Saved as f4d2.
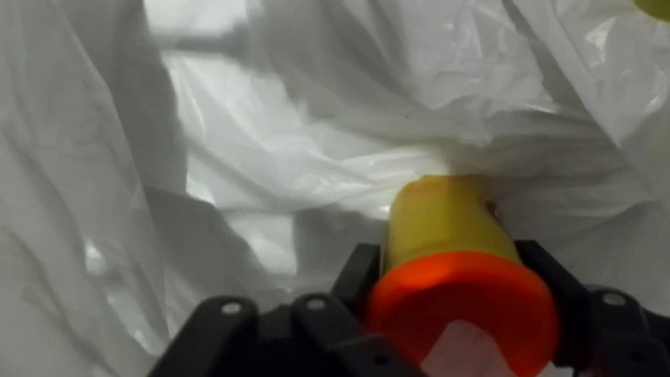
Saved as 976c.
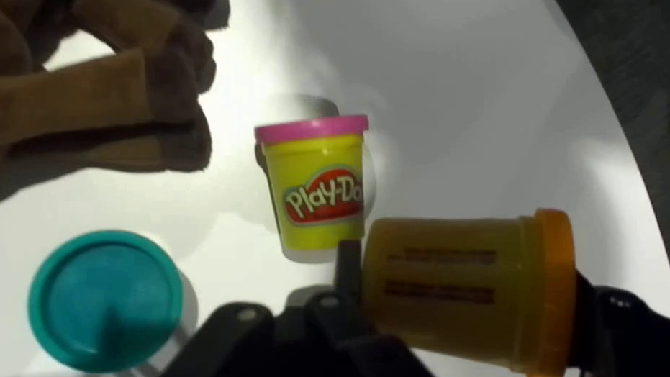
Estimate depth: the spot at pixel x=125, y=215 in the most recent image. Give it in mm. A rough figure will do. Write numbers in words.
Two hundred forty-one millimetres

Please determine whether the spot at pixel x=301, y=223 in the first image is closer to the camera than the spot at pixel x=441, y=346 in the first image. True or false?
False

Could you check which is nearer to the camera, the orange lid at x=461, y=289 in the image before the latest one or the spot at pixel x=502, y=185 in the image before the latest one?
The orange lid at x=461, y=289 in the image before the latest one

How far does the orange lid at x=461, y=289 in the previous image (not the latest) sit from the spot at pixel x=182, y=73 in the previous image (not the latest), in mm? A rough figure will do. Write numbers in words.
One hundred ten millimetres

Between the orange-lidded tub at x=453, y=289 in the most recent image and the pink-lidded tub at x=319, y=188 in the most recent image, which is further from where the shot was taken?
The pink-lidded tub

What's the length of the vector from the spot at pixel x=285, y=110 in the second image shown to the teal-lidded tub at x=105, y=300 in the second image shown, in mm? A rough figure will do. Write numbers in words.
One hundred eighteen millimetres

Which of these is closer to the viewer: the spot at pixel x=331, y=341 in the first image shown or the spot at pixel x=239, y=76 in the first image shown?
The spot at pixel x=331, y=341 in the first image shown

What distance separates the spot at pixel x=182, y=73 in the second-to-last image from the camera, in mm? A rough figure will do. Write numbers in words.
One hundred seventy-two millimetres

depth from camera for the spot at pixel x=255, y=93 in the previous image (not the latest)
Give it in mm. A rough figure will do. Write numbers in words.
One hundred seventy-one millimetres

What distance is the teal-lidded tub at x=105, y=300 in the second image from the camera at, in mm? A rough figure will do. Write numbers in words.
One hundred ninety-four millimetres

